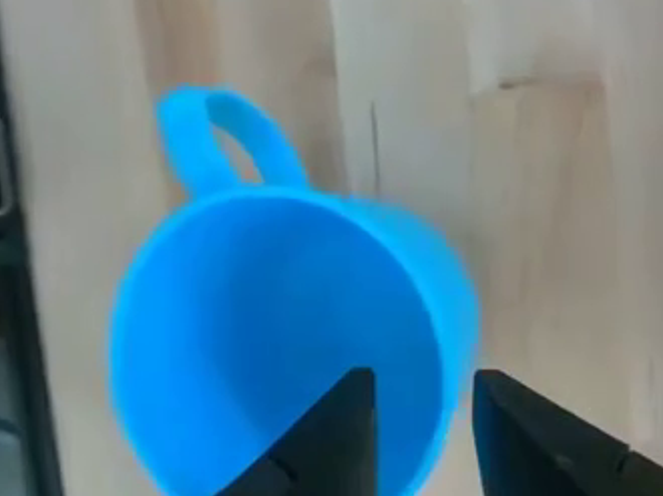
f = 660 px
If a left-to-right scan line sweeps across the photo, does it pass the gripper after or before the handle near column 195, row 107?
After.
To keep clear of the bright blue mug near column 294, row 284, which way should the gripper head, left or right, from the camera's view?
Right.
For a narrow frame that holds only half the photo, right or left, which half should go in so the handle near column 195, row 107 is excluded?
Right.
